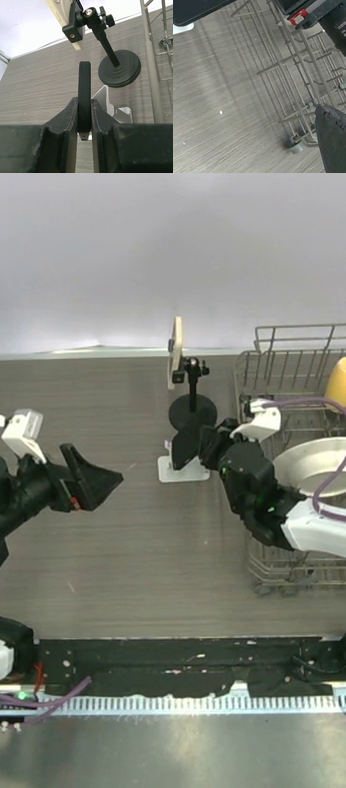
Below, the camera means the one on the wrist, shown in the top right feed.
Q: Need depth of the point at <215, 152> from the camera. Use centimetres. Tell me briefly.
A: The point at <215, 152> lies at roughly 43.0 centimetres from the camera.
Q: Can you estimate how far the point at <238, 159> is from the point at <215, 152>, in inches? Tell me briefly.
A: The straight-line distance between the point at <215, 152> and the point at <238, 159> is 1.7 inches.
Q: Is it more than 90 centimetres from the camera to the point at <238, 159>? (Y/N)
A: N
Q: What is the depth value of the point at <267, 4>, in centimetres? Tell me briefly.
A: Seen from the camera, the point at <267, 4> lies at a depth of 60.7 centimetres.
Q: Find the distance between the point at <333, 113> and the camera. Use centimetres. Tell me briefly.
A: The depth of the point at <333, 113> is 12.8 centimetres.
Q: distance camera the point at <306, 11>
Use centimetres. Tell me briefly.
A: The camera sees the point at <306, 11> at a depth of 29.2 centimetres.
